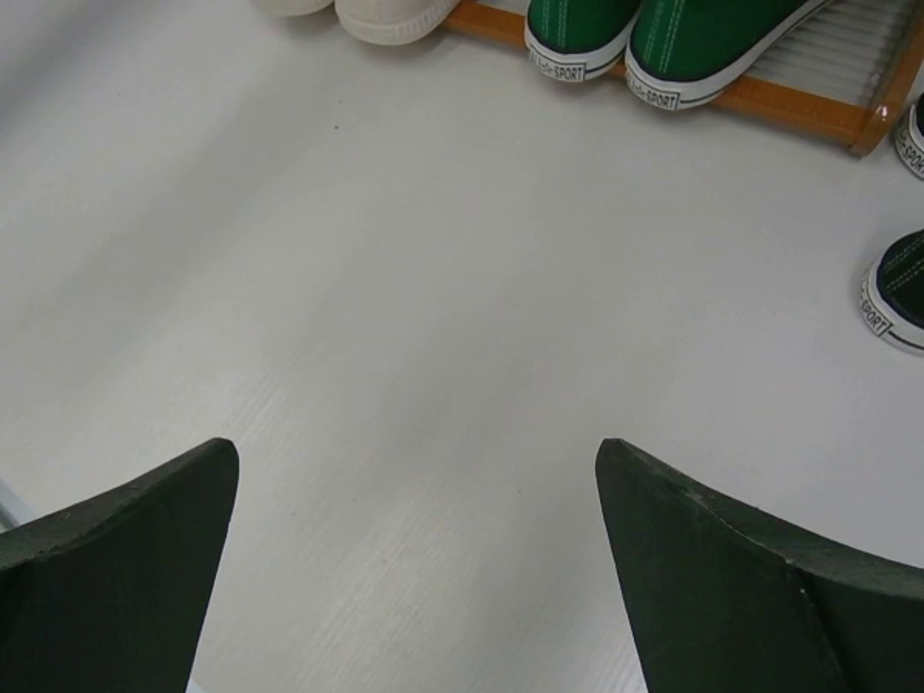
In the picture, if the white sneaker near <391, 31> slid a little to the right, would the sideways gap between the white sneaker near <391, 31> and the rubber sole near <665, 93> widen?
Answer: no
To push the white sneaker near <391, 31> closer to the rubber sole near <665, 93>, which way in the camera image should the gripper shove it, left or right?
Answer: right
With y pointing up, when moving the mouse from the black shoe near <890, 304> to the rubber sole near <665, 93>, is the vertical offset negative or positive?
Answer: positive
With pixel rows counted downward from the top edge, which has the larger row number, the black shoe near <890, 304> or the white sneaker near <391, 31>?
Answer: the black shoe
